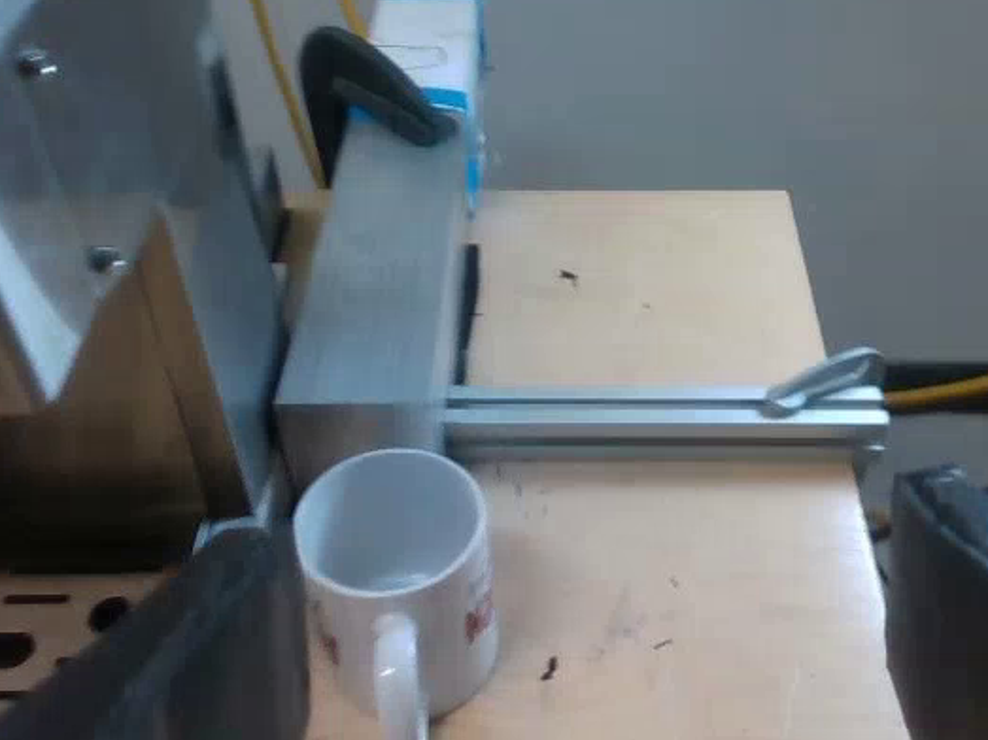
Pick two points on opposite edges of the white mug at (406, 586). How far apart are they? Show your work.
True size ≈ 11.9 cm
Edges: (372, 454), (439, 713)
Size in the image = √((439 − 372)² + (713 − 454)²) = 268 px
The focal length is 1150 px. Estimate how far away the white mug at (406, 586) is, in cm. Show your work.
Distance = focal length × true size / size in the image = 1150 × 11.9 / 268 = 51.1 cm
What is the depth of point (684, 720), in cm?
52.1
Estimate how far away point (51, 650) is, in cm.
48.6
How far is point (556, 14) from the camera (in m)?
1.371
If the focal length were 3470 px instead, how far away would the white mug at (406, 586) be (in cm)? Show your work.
Distance = focal length × true size / size in the image = 3470 × 11.9 / 268 = 154.1 cm
